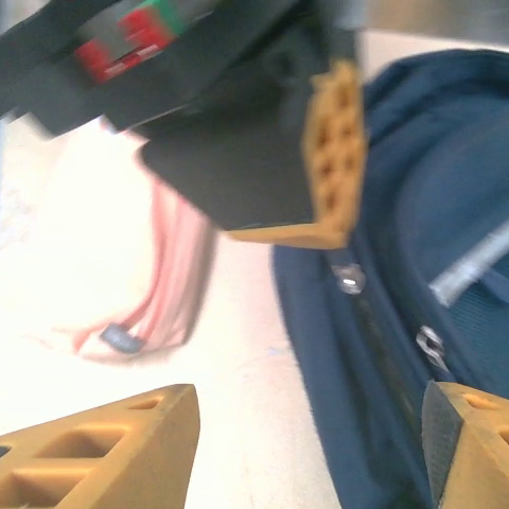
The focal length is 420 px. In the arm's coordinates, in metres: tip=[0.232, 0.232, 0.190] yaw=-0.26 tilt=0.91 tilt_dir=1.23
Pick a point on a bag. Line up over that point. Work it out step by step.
Bag: pixel (504, 212)
Going straight down, the gripper lands at: (285, 431)
Gap right in the picture ≈ 0.104 m
Gap up in the picture ≈ 0.100 m
Picture right, in the arm's axes = (cos(yaw), sin(yaw)) = (cos(-0.26), sin(-0.26)) = (0.966, -0.257)
Picture up, in the arm's axes = (-sin(yaw), cos(yaw)) = (0.257, 0.966)
Move = gap right · picture right + gap up · picture up = 0.104 · (0.966, -0.257) + 0.100 · (0.257, 0.966) = (0.126, 0.070) m
Goal = tip + move = (0.232, 0.232) + (0.126, 0.070) = (0.358, 0.302) m
Length of the move = √(0.126² + 0.070²) = 0.144 m
Lined up before moving (within 0.02 m)? 0.144 ≥ 0.02, so no
